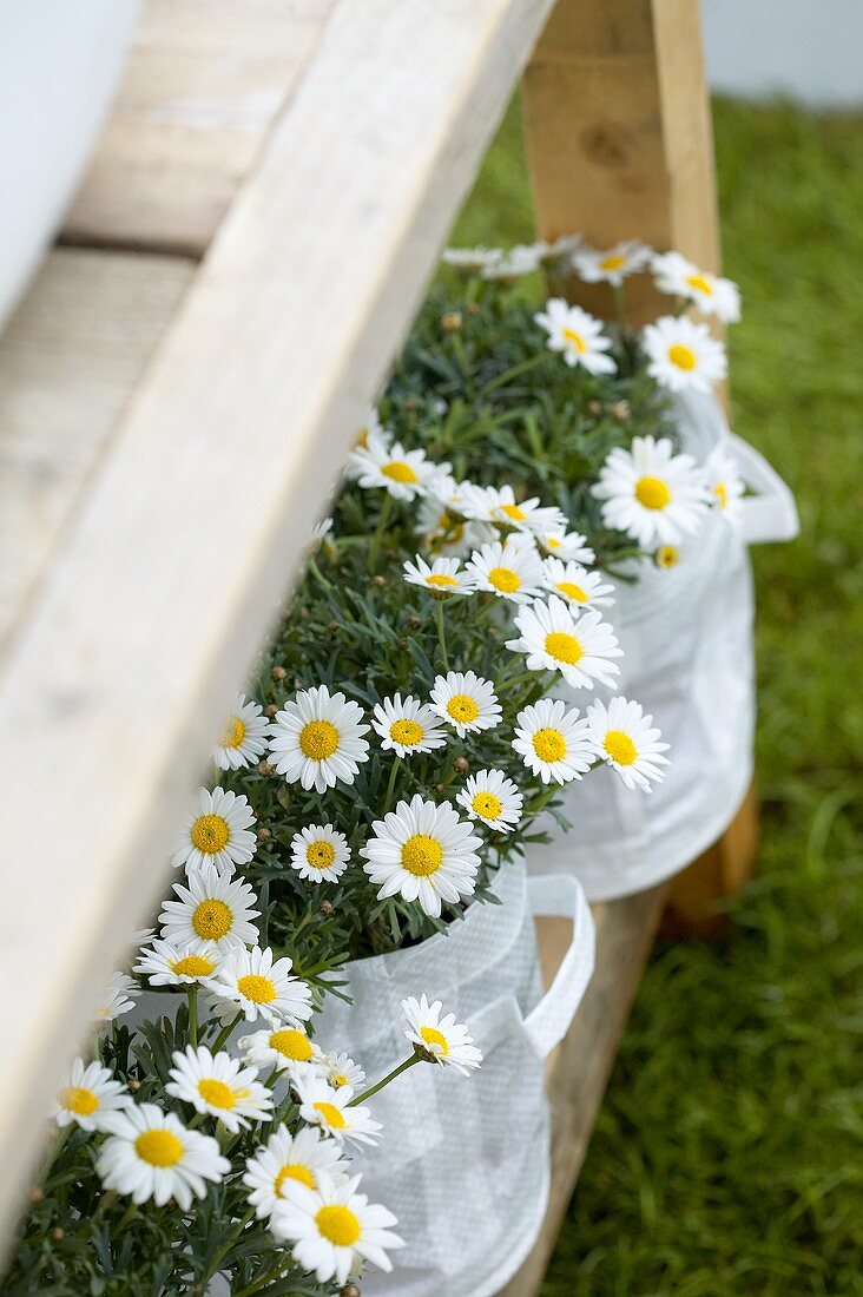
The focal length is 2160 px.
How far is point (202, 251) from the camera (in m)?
0.60
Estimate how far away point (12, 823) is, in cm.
51.8
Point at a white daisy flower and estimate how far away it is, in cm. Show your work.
Position in the image: (158, 1157)
Edges: (103, 1144), (224, 1176)
Apparent size = √((224 − 103)² + (1176 − 1144)²) = 125 px
True size ≈ 3.7 cm
Depth = focal length × true size / apparent size = 2160 × 3.7 / 125 = 63.9 cm
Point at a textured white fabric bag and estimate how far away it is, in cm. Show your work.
Position in the image: (680, 691)
Edges: (621, 894), (746, 446)
Apparent size = √((746 − 621)² + (894 − 446)²) = 465 px
True size ≈ 21.1 cm
Depth = focal length × true size / apparent size = 2160 × 21.1 / 465 = 98.0 cm
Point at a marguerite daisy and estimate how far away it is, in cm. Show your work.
Position in the image: (423, 855)
Edges: (373, 833), (475, 876)
Apparent size = √((475 − 373)² + (876 − 833)²) = 111 px
True size ≈ 3.7 cm
Depth = focal length × true size / apparent size = 2160 × 3.7 / 111 = 72.0 cm
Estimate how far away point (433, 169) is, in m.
0.59
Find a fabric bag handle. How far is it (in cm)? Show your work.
Position in the image: (572, 962)
Edges: (545, 1058), (567, 874)
Apparent size = √((567 − 545)² + (1058 − 874)²) = 185 px
True size ≈ 7.1 cm
Depth = focal length × true size / apparent size = 2160 × 7.1 / 185 = 82.9 cm
